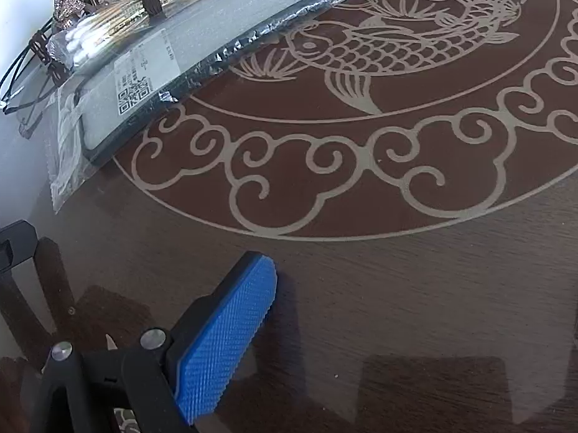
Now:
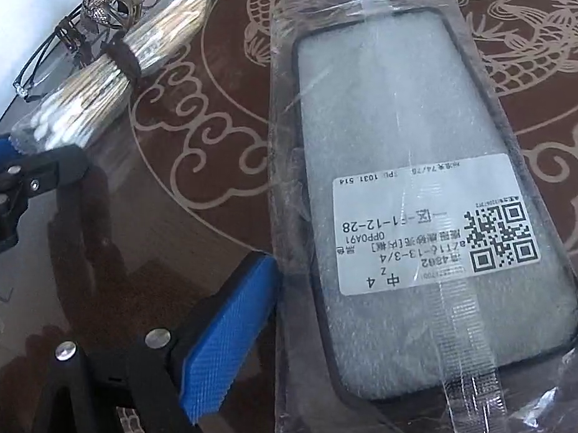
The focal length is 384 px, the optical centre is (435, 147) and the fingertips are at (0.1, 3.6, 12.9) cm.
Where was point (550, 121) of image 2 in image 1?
[474, 89]
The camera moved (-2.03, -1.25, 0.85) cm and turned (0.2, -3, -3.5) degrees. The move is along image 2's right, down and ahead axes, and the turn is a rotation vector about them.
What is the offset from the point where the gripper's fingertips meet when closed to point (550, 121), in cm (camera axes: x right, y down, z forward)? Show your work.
In image 1: (474, 89)
Lens distortion: small
With the camera's turn undone = (474, 89) rotated by (-0.2, 3, 3.5) degrees = (498, 93)
Shift in x = 498 - 550 = -52 px
Pixels from centre = 498 - 435 = 63 px
Depth = (focal length · move right - pixels from centre · move ahead) / shift = (384 · (-2.03) - 63 · 0.85) / (-52) = (-779.52 - 53.55) / (-52) = -833.07 / (-52) = 16.0 cm
Right of the camera ≈ 5.0 cm
Down from the camera ≈ -1.1 cm
From the fingertips = (right, down, depth) - fingertips = (5.0, -1.1, 16.0) - (0.1, 3.6, 12.9) = (4.9, -4.7, 3.1) cm
Would closing now pinch that exact spot? no
